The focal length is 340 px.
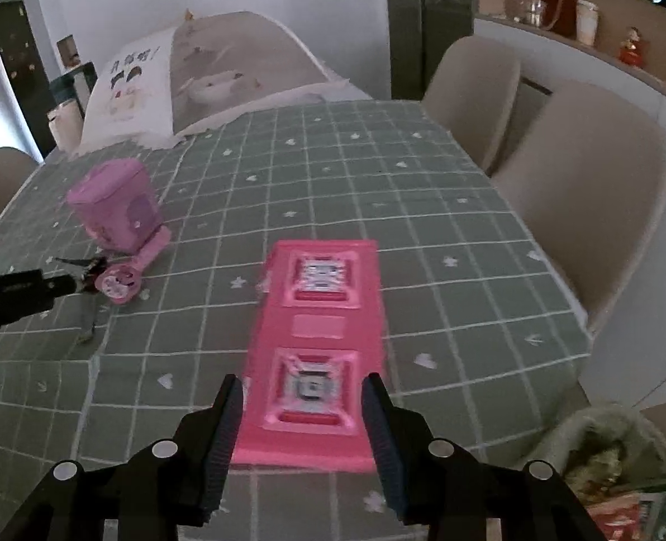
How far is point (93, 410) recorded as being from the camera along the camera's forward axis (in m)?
0.212

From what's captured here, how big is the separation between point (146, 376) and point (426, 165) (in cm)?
40.4

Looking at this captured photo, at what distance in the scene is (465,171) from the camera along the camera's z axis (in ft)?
1.396

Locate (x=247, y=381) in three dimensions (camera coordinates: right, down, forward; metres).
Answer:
(-0.052, 0.068, 0.199)

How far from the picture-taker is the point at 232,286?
29.9 centimetres

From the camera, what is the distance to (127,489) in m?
0.052

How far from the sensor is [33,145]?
7.337 feet

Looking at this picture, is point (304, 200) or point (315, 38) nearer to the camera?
point (304, 200)

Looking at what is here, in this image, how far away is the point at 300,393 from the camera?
0.615ft

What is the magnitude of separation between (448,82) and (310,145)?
0.803 m

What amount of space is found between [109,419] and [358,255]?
23.6 centimetres

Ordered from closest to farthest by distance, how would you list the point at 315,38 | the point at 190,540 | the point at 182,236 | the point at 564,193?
the point at 190,540 < the point at 182,236 < the point at 564,193 < the point at 315,38

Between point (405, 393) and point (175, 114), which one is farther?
point (175, 114)

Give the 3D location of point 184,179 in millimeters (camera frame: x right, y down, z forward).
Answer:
(-210, -134, 450)

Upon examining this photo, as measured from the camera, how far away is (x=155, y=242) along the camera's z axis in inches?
12.48

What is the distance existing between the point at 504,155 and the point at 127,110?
96.3 cm

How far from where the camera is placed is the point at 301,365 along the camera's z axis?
20.0 cm

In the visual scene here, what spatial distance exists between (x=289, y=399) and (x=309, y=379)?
17 millimetres

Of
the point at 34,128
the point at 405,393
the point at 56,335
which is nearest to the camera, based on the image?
the point at 405,393

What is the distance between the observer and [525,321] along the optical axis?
25.8cm

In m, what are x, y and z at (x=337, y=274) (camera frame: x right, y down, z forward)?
(0.003, 0.003, 0.251)

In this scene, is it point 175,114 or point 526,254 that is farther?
point 175,114

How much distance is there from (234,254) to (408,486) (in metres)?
0.295
